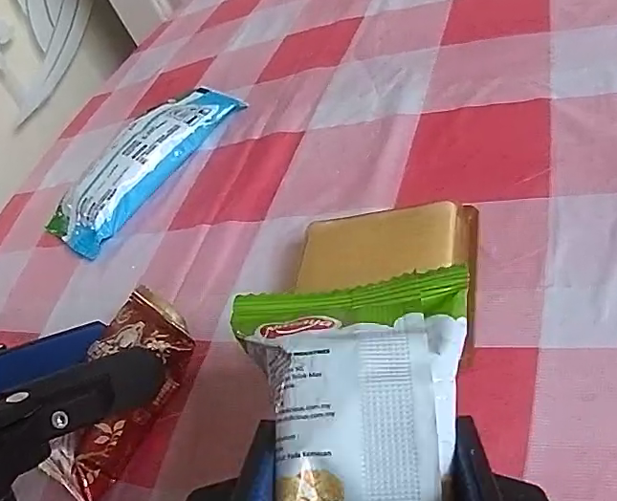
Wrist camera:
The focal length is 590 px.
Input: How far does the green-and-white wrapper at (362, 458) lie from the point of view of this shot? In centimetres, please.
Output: 10.1 cm.
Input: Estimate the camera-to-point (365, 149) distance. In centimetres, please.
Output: 23.7 cm.
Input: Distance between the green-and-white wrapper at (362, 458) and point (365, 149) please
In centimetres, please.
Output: 15.8 cm.
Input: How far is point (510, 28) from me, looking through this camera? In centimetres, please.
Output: 25.8 cm.
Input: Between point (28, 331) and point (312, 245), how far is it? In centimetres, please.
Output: 16.1 cm.
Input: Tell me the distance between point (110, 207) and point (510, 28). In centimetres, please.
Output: 21.2 cm.
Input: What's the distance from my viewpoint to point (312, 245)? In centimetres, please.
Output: 19.6 cm.
